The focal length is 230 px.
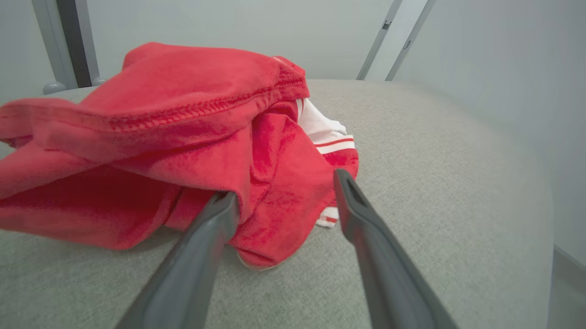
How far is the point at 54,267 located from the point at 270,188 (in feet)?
0.41

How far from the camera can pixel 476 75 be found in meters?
0.72

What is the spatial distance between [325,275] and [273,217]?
0.05m

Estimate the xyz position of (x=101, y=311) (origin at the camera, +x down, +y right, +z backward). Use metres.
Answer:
(0.074, -0.094, -0.105)

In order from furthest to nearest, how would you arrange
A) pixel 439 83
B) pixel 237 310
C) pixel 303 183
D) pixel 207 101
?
pixel 439 83
pixel 303 183
pixel 237 310
pixel 207 101

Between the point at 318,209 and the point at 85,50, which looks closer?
the point at 318,209

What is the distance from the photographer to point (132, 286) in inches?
4.53

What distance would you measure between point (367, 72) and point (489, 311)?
110.4 cm

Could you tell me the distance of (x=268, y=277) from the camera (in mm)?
134

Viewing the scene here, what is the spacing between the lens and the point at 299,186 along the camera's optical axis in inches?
5.66

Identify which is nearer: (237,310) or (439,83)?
(237,310)

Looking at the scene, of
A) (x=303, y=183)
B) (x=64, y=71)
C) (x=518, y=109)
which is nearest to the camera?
(x=303, y=183)

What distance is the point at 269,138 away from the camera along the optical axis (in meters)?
0.13

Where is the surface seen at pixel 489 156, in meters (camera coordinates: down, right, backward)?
(-0.012, 0.352, -0.385)

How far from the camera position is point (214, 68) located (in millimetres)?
112

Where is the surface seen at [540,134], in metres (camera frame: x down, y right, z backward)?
(-0.080, 0.709, -0.597)

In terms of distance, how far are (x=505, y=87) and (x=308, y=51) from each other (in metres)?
0.64

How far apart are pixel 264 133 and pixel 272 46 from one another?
2.262ft

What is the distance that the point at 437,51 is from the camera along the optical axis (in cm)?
80.0

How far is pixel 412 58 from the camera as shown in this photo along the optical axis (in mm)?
882

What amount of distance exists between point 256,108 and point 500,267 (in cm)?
25.0

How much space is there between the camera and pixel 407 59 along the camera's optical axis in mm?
897

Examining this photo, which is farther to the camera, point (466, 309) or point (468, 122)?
point (468, 122)
